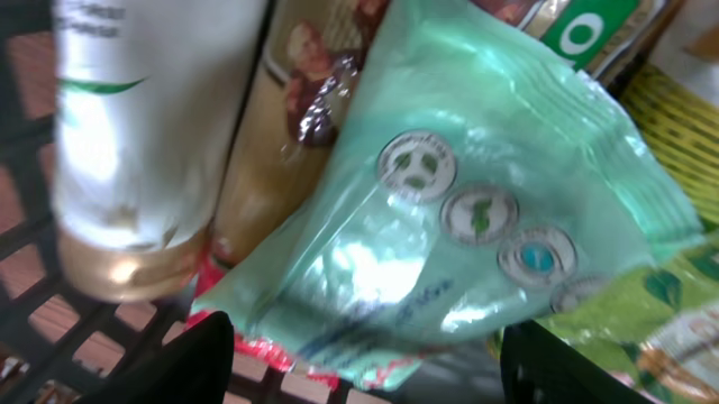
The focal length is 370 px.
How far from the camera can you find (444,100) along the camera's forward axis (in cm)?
6.4

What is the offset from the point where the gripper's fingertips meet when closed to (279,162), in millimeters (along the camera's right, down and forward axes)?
(-22, -45, 6)

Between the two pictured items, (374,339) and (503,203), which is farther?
(374,339)

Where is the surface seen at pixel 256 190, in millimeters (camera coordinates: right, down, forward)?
(-32, -4, 110)

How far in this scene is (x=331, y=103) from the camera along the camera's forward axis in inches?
3.39

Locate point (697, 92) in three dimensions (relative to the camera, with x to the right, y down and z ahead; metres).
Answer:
(0.063, -0.021, 0.068)

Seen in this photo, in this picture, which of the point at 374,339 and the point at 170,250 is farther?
the point at 170,250

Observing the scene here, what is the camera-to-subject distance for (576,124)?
6.3 centimetres

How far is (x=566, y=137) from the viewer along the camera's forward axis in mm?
64

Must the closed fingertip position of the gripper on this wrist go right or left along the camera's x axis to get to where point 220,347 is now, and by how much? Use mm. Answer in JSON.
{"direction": "left", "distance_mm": 33}

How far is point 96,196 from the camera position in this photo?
9.5 cm

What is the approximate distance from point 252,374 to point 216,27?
0.165 meters

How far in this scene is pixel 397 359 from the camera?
0.099 metres

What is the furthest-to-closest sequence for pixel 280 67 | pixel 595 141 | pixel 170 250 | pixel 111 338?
1. pixel 111 338
2. pixel 170 250
3. pixel 280 67
4. pixel 595 141

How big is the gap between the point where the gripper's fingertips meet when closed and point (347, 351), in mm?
8

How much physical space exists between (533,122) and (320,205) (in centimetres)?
4.5

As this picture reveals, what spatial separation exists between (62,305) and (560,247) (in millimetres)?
187

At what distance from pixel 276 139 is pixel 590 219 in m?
0.075

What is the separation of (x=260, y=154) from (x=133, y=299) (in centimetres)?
7.3

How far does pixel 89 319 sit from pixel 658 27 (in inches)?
8.68

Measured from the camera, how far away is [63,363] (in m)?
0.152

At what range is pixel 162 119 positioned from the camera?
0.296 feet

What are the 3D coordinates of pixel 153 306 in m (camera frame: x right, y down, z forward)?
(-0.106, 0.053, 0.185)

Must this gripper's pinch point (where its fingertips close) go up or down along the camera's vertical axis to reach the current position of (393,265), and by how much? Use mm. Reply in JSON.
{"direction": "up", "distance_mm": 20}

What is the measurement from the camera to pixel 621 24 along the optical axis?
7.0cm

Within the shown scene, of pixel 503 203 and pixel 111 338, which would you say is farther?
pixel 111 338

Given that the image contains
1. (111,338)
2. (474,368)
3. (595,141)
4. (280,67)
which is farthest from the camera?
(474,368)
